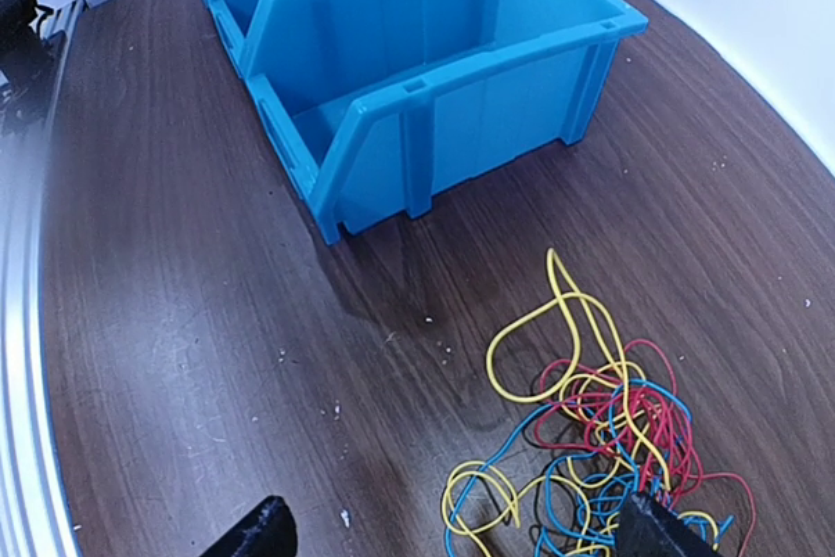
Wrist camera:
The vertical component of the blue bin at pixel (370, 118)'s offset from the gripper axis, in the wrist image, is 6.9cm up.
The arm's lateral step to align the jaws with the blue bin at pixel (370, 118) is 3.9cm left.
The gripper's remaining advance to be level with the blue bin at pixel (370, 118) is 15.7cm.
